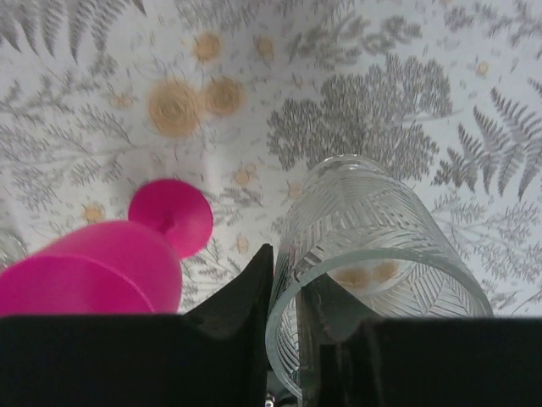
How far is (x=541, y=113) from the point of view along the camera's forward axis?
11.58 inches

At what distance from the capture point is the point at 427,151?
1.003 ft

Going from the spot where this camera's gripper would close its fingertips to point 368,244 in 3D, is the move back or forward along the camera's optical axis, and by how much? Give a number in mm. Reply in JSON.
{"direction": "back", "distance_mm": 51}

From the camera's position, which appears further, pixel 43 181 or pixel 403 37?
pixel 43 181

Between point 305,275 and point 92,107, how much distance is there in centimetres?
27.6

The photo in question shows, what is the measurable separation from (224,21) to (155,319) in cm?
29.2

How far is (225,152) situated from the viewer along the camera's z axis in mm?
311

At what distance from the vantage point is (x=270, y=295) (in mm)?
110

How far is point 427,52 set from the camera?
0.28 meters

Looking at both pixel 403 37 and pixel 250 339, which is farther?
pixel 403 37

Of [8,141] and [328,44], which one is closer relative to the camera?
[328,44]

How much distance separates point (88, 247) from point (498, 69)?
0.32 metres

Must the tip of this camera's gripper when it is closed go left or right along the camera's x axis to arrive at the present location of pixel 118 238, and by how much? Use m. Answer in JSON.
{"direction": "left", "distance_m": 0.082}

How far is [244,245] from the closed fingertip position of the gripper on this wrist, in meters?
0.19

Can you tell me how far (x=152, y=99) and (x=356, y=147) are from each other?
0.17 m

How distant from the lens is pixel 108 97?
30.1cm

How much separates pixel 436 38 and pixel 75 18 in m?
0.28

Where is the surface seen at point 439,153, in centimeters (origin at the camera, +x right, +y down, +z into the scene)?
(14.4, -4.3, 30.6)

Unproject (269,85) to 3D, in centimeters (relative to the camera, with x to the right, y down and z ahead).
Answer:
(-0.1, -9.5, 29.5)

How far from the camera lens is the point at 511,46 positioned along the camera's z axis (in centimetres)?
28.1

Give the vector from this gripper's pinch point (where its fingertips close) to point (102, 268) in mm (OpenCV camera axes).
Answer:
(-79, 8, 13)

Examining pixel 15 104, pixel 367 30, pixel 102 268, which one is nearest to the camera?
pixel 102 268

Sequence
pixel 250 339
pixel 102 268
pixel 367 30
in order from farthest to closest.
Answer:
pixel 367 30, pixel 102 268, pixel 250 339

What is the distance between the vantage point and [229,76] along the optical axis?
294mm

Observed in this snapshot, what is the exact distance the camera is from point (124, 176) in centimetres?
32.0

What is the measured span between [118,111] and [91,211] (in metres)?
0.09

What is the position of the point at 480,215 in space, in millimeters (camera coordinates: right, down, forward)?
(189, 11, 320)
